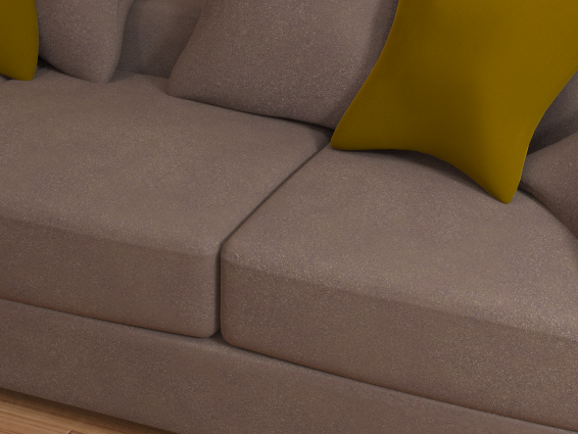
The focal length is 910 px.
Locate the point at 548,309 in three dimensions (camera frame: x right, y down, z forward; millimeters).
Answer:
(473, 170, 1618)

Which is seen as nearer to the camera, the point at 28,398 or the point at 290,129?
the point at 28,398

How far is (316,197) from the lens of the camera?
1.99 metres

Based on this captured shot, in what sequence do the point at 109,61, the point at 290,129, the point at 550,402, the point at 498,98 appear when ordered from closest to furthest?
the point at 550,402
the point at 498,98
the point at 290,129
the point at 109,61

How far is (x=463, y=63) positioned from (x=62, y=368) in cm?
112

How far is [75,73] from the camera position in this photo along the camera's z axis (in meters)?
2.73

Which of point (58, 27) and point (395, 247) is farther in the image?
point (58, 27)

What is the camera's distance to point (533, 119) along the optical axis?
1.96 meters

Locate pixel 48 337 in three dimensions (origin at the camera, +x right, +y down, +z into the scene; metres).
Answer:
(-0.53, 0.27, 2.06)

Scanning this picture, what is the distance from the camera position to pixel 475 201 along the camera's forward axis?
1.96m

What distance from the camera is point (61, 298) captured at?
1.99 metres

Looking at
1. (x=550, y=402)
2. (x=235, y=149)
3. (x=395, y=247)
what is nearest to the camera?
(x=550, y=402)

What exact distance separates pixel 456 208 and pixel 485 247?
17 centimetres

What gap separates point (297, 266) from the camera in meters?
1.76

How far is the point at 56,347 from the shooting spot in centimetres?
207

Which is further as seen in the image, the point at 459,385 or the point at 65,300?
the point at 65,300

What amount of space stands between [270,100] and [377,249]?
781 millimetres

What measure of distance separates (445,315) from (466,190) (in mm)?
432

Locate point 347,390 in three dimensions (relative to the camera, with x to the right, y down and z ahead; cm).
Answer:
(12, 35, 183)

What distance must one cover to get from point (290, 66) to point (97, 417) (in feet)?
3.25

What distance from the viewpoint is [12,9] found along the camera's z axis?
269 cm

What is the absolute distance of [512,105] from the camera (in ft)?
6.39

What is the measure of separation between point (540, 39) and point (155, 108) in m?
1.04
